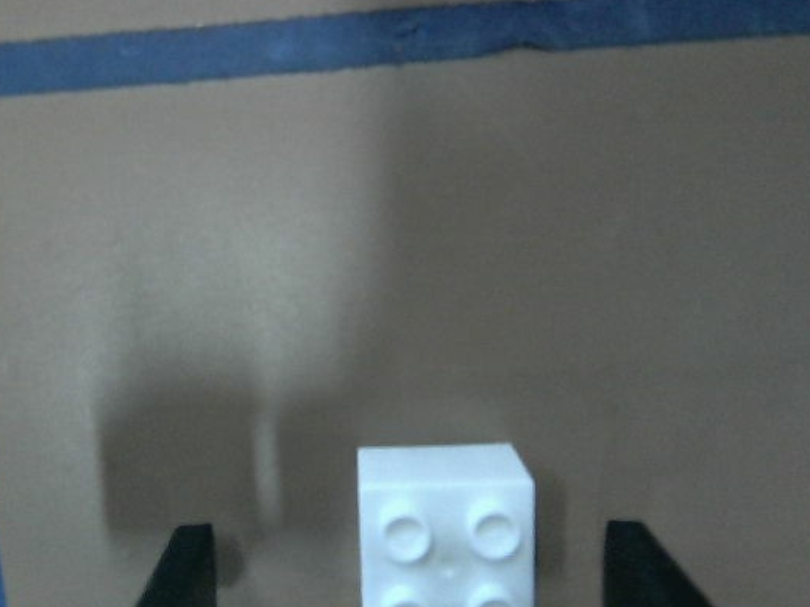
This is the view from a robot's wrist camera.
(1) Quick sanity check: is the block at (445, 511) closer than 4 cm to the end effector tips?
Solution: yes
